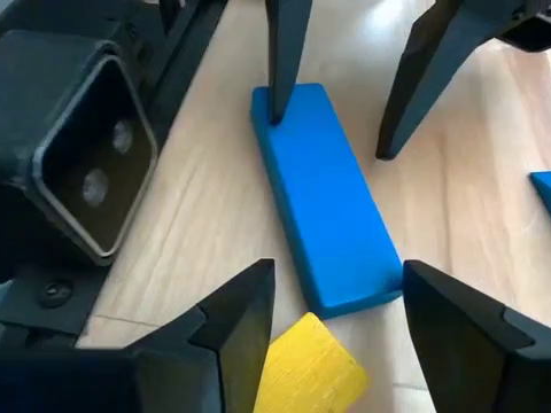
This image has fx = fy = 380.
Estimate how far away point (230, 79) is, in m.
0.17
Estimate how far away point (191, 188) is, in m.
0.13
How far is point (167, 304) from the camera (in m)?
0.11
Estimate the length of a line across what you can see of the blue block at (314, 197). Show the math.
True span ≈ 3.1 cm
Endpoints: (278, 208), (364, 182)
Apparent span = √((364 - 278)² + (208 - 182)²) = 90 px
